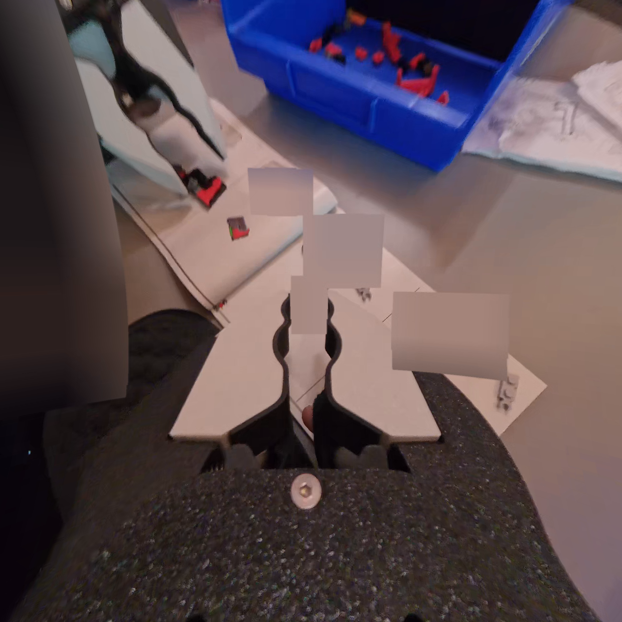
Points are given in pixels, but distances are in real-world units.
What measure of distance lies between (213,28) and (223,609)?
1.494 feet

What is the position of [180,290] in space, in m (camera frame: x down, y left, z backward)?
(-0.015, 0.099, -0.200)

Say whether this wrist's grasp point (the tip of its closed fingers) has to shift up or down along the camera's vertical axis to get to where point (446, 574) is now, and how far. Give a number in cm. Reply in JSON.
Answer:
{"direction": "down", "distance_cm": 5.0}

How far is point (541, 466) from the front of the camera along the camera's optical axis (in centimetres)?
14.5

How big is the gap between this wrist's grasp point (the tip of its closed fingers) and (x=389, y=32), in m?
0.29

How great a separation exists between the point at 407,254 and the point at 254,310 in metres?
0.13

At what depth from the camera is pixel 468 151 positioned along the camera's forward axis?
0.690ft

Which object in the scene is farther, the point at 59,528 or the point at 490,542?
the point at 59,528

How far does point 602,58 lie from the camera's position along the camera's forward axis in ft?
0.75

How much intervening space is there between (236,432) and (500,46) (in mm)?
352

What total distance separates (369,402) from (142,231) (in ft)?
0.77

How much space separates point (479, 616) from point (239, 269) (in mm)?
190

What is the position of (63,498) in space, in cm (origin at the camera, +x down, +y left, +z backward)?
(10.4, 13.8, -14.5)

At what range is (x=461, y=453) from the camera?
0.06 m

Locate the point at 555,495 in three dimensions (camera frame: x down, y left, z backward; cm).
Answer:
(10.0, -13.2, -14.1)

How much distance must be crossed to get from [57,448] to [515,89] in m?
0.43

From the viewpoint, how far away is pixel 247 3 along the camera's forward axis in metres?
0.20

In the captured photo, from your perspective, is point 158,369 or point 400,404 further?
point 158,369

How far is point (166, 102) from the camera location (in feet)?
0.86

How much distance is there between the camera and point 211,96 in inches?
10.28

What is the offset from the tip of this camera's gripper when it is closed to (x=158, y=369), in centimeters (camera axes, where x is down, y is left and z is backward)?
(4.6, 9.4, -2.0)

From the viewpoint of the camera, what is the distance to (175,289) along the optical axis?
0.656 feet

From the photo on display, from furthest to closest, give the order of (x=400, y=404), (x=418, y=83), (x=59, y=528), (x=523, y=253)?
(x=418, y=83) > (x=523, y=253) > (x=59, y=528) > (x=400, y=404)

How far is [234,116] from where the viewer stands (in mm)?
250

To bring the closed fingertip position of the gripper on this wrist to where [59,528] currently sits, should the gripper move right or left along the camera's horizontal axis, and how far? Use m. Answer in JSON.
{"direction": "left", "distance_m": 0.139}

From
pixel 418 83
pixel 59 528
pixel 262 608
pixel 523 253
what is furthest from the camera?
pixel 418 83

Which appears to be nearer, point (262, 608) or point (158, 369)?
point (262, 608)
